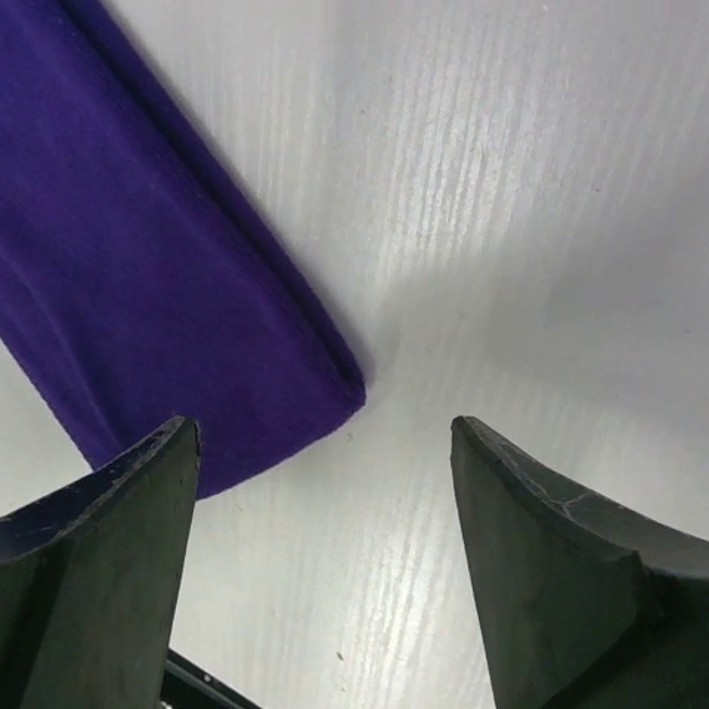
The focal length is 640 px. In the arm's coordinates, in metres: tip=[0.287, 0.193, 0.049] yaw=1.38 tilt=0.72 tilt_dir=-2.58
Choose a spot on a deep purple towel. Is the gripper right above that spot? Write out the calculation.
Deep purple towel: at (3, 110)
Spot straight below the gripper: (400, 367)
Error right in the picture ≈ -0.155 m
Error up in the picture ≈ 0.069 m
Picture right, in the arm's axes = (cos(yaw), sin(yaw)) = (cos(1.38), sin(1.38)) = (0.190, 0.982)
Picture up, in the arm's axes = (-sin(yaw), cos(yaw)) = (-0.982, 0.190)
Move = error right × picture right + error up × picture up = -0.155 × (0.190, 0.982) + 0.069 × (-0.982, 0.190) = (-0.097, -0.139) m
Target = tip + move = (0.287, 0.193) + (-0.097, -0.139) = (0.190, 0.054) m
Length of the move = √((-0.097)² + (-0.139)²) = 0.169 m
Lined up (within 0.02 m)? 0.169 ≥ 0.02, so no
